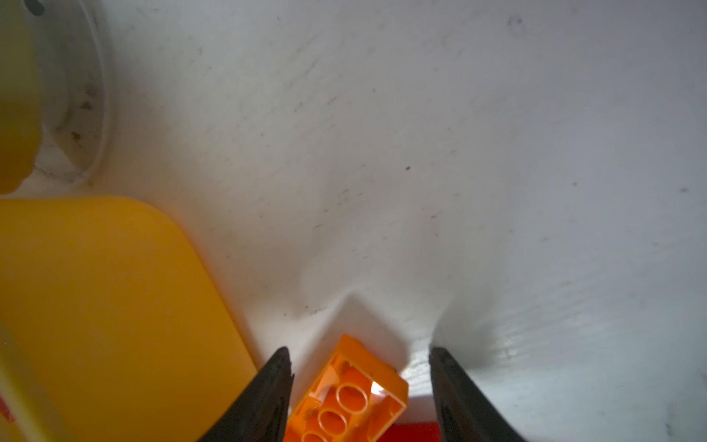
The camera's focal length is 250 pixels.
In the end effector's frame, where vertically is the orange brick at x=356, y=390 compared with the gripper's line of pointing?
That's 1.5 cm down, gripper frame.

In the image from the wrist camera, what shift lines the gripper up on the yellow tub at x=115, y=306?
Adjust 7.4 cm left and 3.0 cm up.

